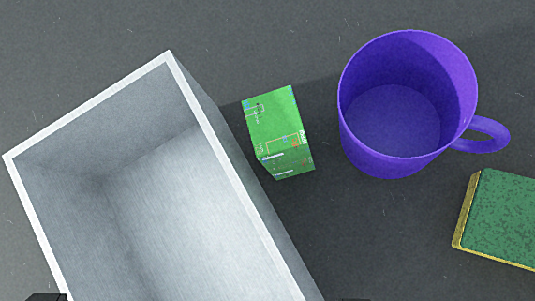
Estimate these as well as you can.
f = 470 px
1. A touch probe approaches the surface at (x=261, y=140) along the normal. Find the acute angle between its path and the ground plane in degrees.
90
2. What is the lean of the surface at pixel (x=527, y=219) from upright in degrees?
90
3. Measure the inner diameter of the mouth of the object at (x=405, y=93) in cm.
8.9
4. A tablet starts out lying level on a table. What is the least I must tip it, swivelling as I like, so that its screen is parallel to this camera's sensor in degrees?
15
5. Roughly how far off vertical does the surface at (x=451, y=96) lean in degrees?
1
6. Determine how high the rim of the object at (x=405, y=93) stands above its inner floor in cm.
10.3
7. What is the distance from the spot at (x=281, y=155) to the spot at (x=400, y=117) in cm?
14.3
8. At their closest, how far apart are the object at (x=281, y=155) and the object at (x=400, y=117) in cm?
2.7
